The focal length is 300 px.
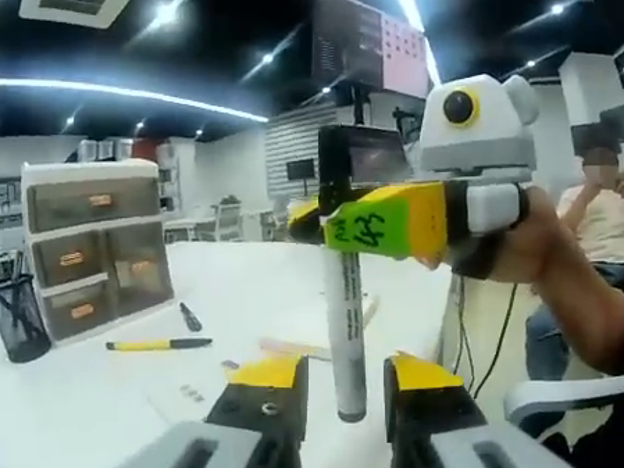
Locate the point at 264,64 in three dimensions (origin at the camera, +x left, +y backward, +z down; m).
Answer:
(0.692, -3.431, -2.244)

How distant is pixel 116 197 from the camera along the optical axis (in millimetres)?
352

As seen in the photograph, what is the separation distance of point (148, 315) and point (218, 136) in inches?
231.04

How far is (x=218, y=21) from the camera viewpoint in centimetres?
232.1

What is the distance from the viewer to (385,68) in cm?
91.4

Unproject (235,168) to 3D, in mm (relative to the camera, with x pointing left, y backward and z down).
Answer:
(1537, -5598, -1270)

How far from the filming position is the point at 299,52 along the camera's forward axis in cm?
323.0

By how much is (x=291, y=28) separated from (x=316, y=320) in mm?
3325

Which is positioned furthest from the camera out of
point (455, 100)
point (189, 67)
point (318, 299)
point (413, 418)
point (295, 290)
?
point (189, 67)

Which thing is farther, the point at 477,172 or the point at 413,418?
the point at 477,172

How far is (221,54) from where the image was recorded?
3.006 metres

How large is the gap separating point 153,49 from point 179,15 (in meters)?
0.681

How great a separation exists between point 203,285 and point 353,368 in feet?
1.607

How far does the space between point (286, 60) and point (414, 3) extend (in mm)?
2023

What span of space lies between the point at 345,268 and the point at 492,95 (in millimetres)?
140

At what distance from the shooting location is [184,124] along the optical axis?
5073 mm

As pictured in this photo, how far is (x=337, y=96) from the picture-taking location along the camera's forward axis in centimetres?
482.8

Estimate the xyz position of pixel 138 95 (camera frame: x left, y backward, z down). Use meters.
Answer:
(2.478, -3.216, -1.847)

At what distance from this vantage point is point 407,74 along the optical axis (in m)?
0.986

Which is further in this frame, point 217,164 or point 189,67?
point 217,164

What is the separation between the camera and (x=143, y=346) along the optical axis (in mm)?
286

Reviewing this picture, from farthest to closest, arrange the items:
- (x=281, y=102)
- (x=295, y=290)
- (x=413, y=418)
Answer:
(x=281, y=102) > (x=295, y=290) > (x=413, y=418)

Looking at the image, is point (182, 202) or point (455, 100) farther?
point (182, 202)
